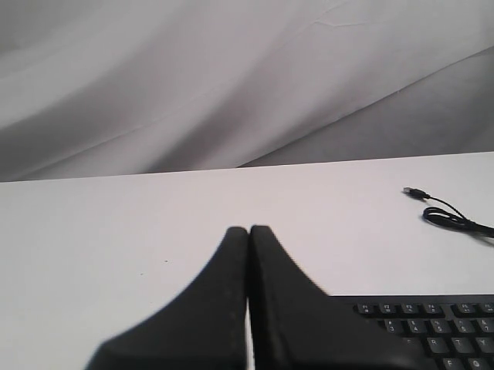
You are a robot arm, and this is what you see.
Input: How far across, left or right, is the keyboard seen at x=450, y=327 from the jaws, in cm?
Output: 17.0 right
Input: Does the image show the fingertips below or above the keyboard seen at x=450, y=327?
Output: above
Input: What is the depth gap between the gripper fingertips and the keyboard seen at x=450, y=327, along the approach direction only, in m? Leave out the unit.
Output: 0.154
